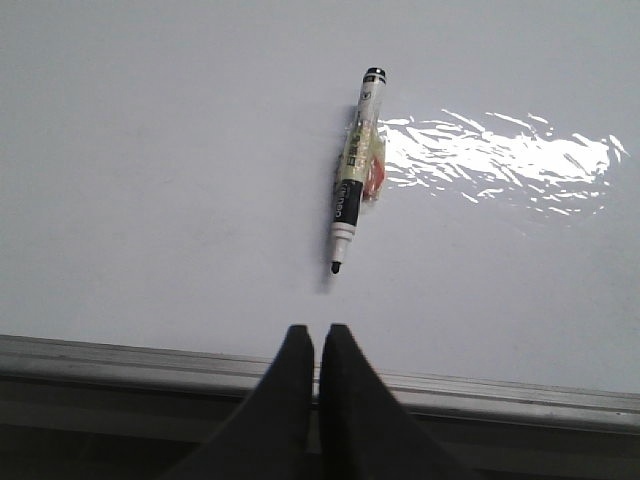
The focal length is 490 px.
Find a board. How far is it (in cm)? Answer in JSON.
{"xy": [151, 150], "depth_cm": 32.4}
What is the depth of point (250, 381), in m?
0.276
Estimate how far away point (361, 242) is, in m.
0.311
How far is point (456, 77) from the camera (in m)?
0.359
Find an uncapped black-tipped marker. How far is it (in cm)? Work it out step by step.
Location: (355, 170)
Endpoints: (331, 257), (383, 70)
Size in the image = sqrt((383 - 331)^2 + (257 - 70)^2) = 194 px
Physical size ≈ 12.6 cm
Depth = focal length * physical size / size in the image = 490 * 12.6 / 194 = 31.8 cm
